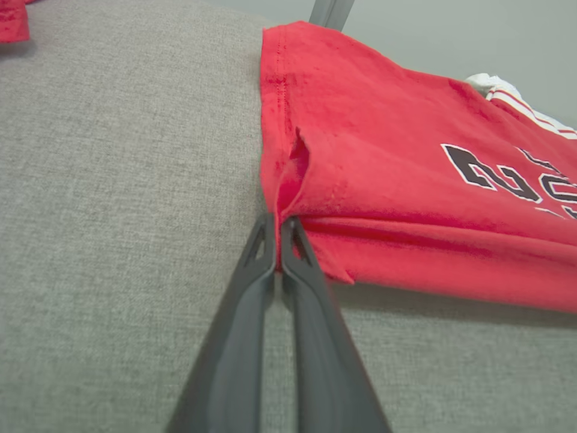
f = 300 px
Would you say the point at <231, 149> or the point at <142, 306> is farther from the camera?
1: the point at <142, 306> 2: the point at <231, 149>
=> 2: the point at <231, 149>
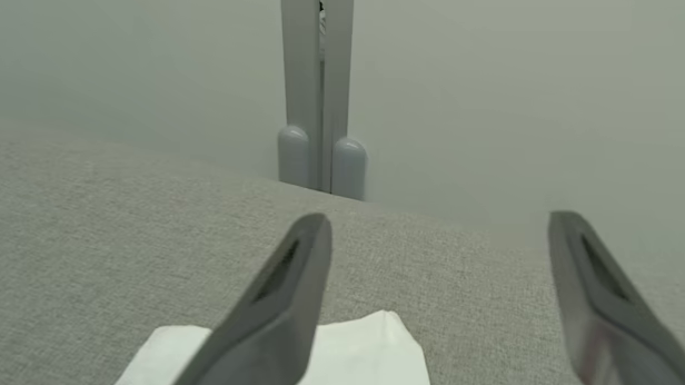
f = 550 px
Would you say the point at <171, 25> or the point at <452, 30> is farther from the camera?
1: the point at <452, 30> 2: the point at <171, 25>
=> 2: the point at <171, 25>
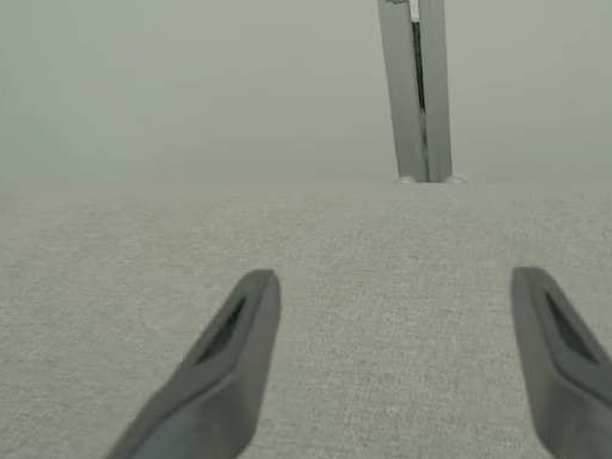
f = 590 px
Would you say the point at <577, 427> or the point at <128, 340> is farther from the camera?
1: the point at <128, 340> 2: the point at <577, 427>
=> 1: the point at <128, 340>
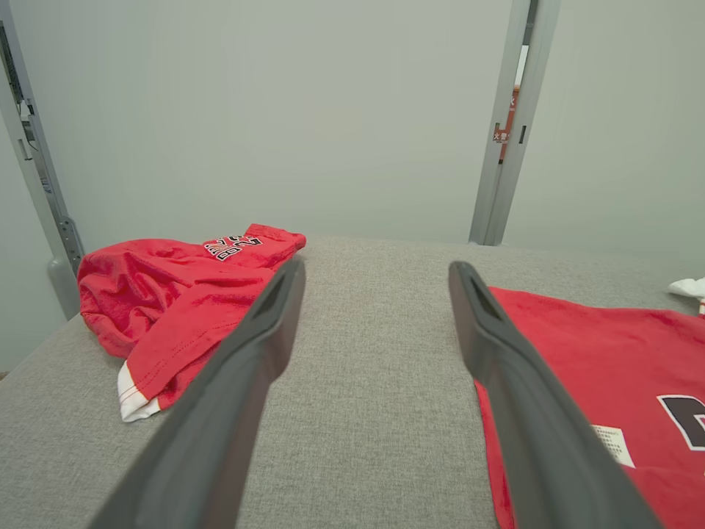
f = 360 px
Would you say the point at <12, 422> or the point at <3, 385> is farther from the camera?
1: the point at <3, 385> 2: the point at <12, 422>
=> 1: the point at <3, 385>
